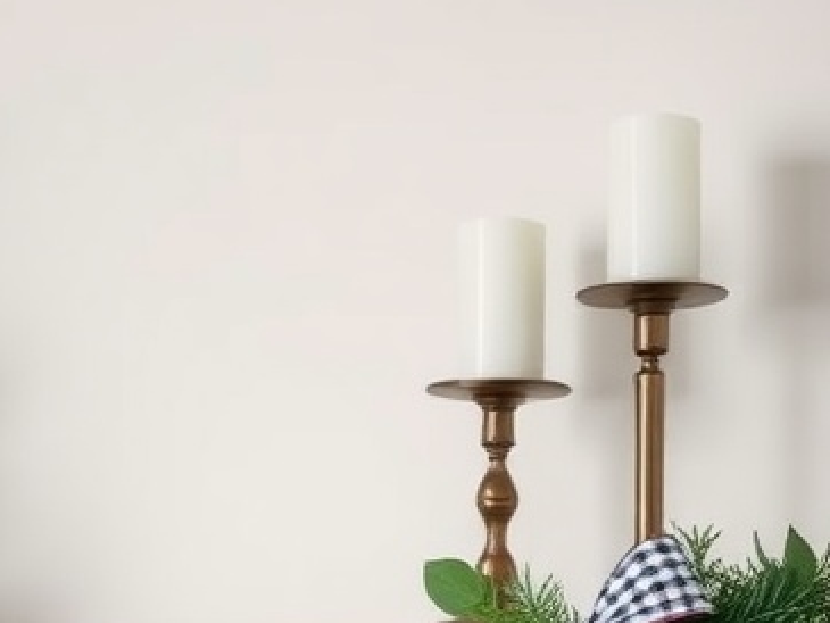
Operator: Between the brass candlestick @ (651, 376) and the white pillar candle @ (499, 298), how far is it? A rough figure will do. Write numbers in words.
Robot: nine centimetres
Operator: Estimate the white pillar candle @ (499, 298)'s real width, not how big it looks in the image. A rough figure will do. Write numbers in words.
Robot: four centimetres
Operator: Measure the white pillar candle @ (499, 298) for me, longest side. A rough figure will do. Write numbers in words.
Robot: nine centimetres
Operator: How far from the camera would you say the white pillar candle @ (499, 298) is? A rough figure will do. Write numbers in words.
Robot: one hundred eighty-three centimetres
